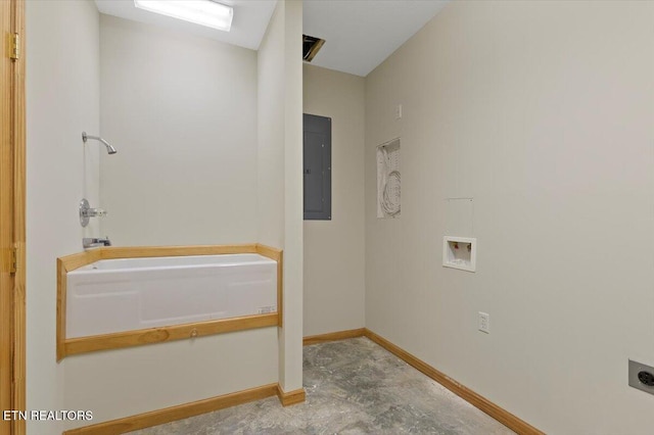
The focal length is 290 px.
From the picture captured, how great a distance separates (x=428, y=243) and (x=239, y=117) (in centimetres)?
185

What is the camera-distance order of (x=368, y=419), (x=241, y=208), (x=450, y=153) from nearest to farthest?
(x=368, y=419), (x=450, y=153), (x=241, y=208)

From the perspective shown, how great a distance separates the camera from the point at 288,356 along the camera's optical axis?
69.6 inches

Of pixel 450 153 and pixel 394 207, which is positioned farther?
pixel 394 207

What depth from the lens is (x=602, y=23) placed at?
1.20 metres

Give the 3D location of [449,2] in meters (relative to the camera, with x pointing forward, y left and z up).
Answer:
(1.93, -0.82, 1.45)

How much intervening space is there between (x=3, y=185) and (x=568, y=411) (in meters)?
2.45

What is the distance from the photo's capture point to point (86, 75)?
1762mm

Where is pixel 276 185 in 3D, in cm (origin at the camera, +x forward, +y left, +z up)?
(196, 35, 22)

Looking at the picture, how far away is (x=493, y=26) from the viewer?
1.66 metres

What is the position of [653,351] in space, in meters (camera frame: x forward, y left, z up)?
(1.06, -1.20, -0.50)

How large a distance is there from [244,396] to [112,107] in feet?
7.11

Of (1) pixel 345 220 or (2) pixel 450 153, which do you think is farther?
(1) pixel 345 220

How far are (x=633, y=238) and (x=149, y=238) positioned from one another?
8.96ft

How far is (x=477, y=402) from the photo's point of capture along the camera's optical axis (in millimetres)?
1707

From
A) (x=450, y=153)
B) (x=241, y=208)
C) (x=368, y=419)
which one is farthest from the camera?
(x=241, y=208)

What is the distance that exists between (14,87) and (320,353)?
7.95 ft

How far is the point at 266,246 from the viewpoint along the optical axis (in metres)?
2.18

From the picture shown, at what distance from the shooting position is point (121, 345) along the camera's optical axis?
149 centimetres

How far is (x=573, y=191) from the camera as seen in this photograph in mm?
1302

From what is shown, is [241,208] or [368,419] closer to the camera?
[368,419]

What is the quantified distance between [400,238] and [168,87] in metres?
2.19

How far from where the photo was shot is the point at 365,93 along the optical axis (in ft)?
9.59
